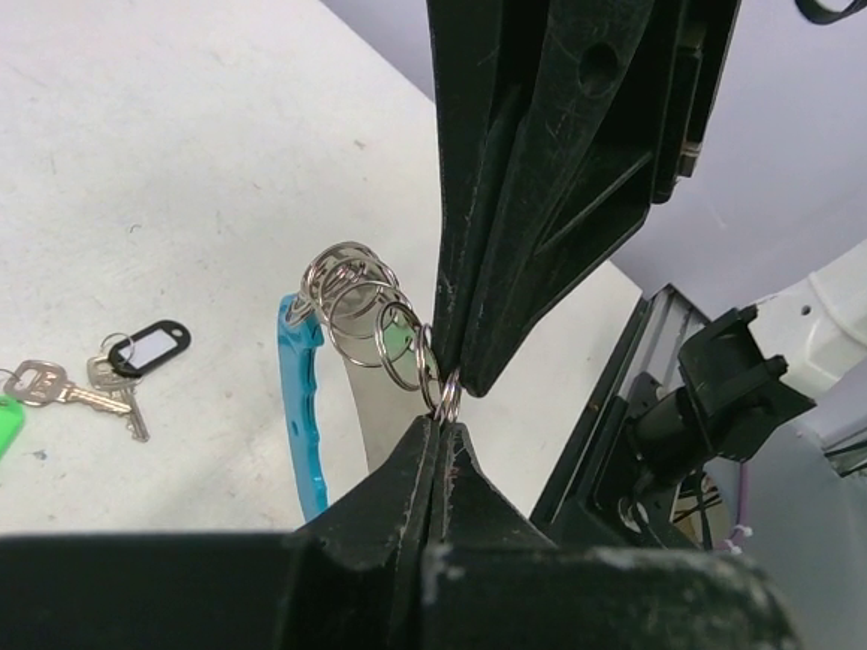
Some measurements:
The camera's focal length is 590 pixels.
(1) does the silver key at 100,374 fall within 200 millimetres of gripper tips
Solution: No
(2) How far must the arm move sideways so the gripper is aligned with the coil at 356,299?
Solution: 24 millimetres left
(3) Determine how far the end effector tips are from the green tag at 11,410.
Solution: 235 millimetres
